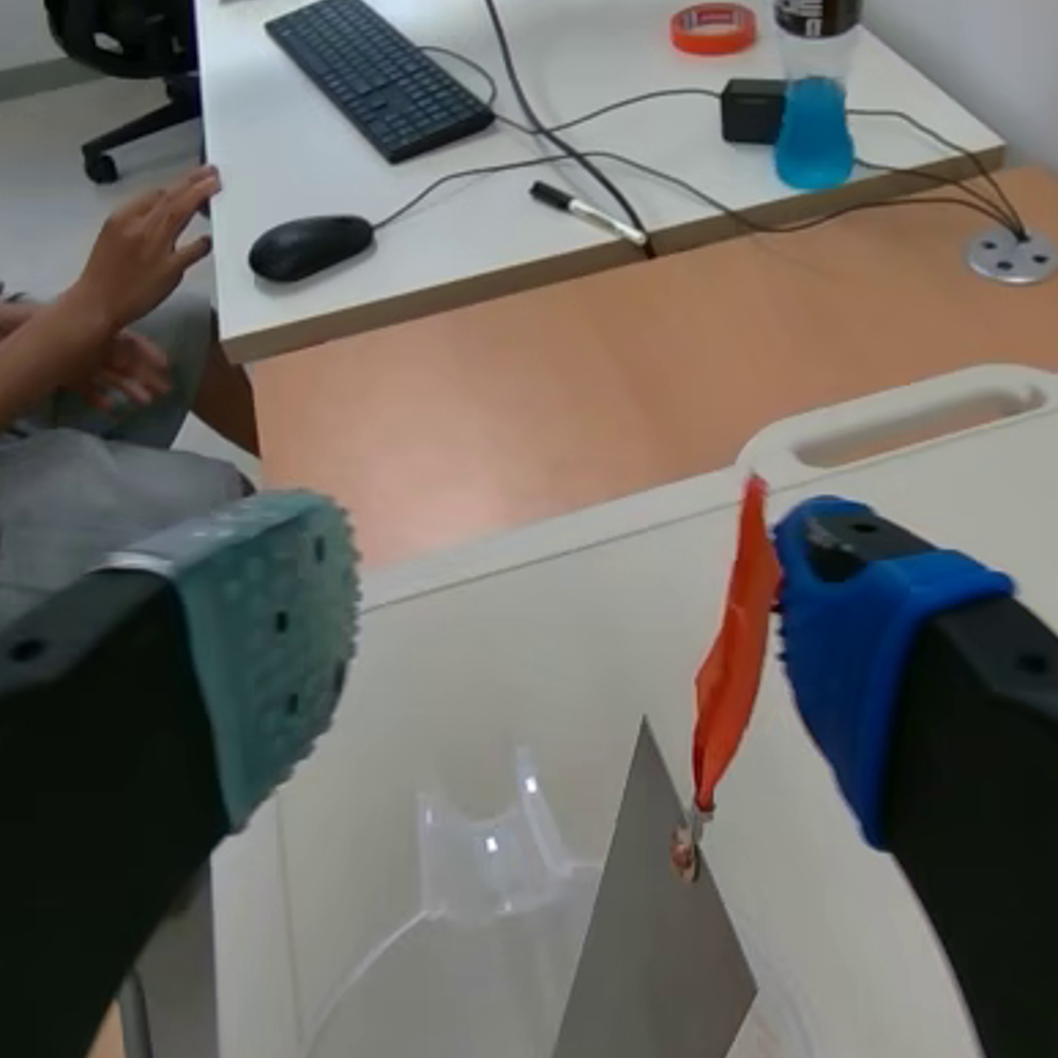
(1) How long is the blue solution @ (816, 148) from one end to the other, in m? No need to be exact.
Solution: I make the blue solution @ (816, 148) about 0.09 m.
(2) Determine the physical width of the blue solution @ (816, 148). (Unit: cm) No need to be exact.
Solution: Something like 6 cm.
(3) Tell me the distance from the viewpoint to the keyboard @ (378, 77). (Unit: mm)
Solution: I'd say 1101 mm.
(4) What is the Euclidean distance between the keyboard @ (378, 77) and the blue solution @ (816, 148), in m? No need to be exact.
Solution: ~0.49 m
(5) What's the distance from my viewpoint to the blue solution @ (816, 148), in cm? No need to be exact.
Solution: Looks like 91 cm.
